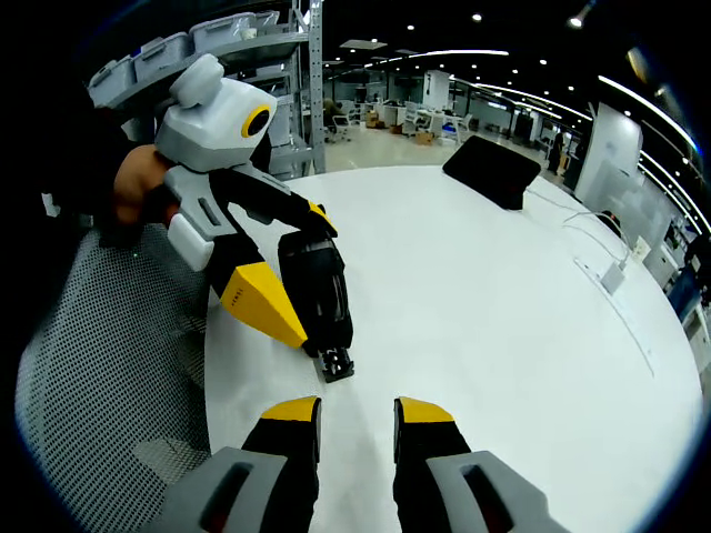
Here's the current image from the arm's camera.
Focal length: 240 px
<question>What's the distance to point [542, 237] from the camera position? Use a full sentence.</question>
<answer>Relative to the camera, point [542, 237] sits at a depth of 31.5 cm.</answer>
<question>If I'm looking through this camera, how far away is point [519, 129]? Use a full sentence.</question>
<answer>Looking through the camera, point [519, 129] is about 366.8 cm away.</answer>
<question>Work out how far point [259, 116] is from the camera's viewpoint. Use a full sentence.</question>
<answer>In this image, the depth of point [259, 116] is roughly 11.2 cm.</answer>
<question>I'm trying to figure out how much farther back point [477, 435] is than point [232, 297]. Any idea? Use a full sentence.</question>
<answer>The camera's distance to point [477, 435] is greater than its distance to point [232, 297] by 3.0 cm.</answer>
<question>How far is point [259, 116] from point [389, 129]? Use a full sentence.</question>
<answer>The real-world distance between point [259, 116] and point [389, 129] is approximately 488.7 cm.</answer>
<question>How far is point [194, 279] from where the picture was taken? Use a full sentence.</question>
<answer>The depth at point [194, 279] is 26.1 cm.</answer>
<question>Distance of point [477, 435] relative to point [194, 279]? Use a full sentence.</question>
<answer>The 3D distance between point [194, 279] and point [477, 435] comes to 35.5 cm.</answer>
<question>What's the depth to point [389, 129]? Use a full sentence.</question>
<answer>Point [389, 129] sits 395.5 cm from the camera.</answer>
